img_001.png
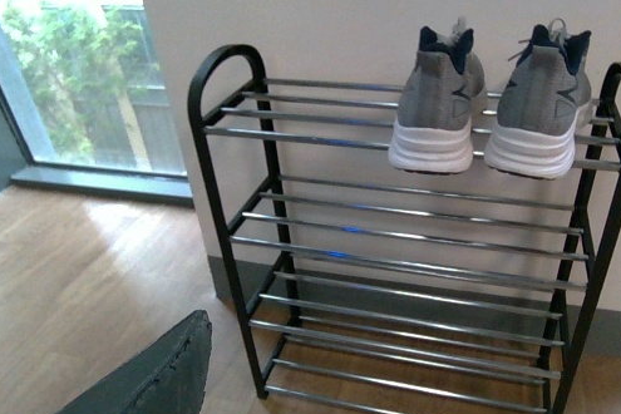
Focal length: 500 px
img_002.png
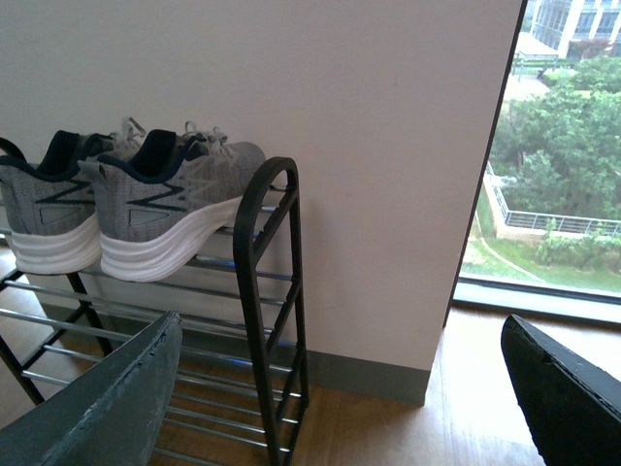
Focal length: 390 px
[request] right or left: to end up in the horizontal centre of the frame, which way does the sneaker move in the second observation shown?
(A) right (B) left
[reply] A
